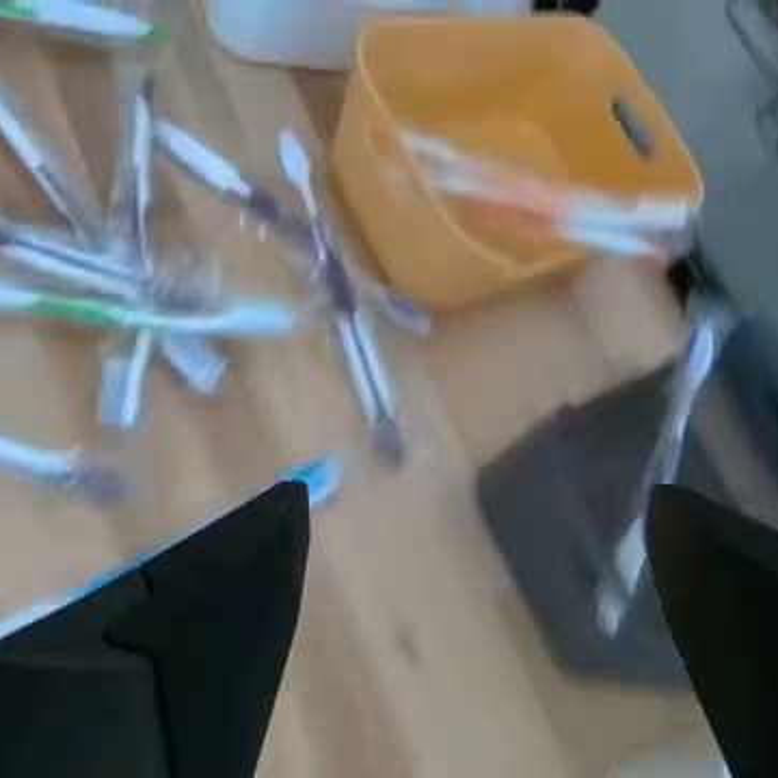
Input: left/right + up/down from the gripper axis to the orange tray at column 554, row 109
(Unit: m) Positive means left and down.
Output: (-0.084, -0.068)
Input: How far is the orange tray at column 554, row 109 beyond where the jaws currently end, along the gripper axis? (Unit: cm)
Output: 41.3
